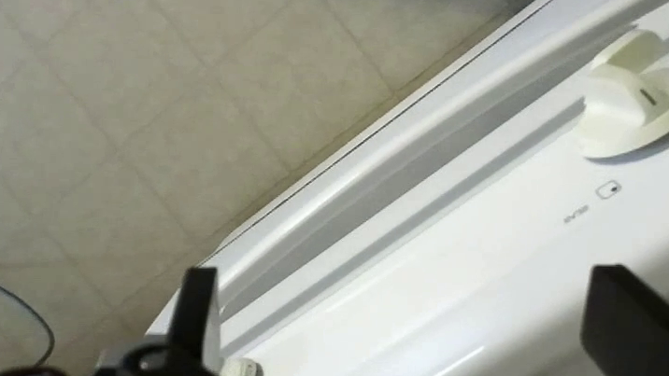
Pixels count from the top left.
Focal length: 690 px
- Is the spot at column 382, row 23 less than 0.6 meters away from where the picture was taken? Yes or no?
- No
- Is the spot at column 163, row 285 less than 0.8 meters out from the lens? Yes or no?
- No
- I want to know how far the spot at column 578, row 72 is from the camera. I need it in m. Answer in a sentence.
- It's 0.393 meters away.
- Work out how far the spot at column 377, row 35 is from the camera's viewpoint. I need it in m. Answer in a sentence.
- It's 1.170 meters away.
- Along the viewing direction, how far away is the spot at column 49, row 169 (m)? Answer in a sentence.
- The spot at column 49, row 169 sits about 1.312 meters away.
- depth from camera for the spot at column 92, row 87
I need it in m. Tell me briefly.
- Close to 1.259 meters.
